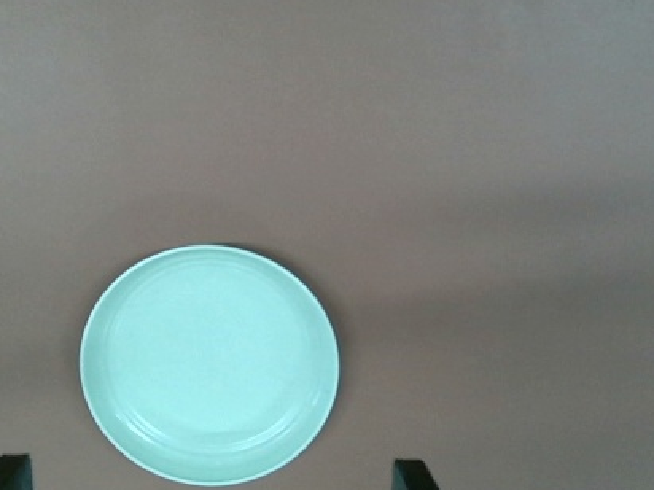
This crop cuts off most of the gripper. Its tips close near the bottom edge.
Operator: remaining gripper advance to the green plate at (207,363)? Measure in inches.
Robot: 12.7 in
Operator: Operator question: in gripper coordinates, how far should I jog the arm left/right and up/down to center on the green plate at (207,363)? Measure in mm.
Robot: 27 mm left; 69 mm down
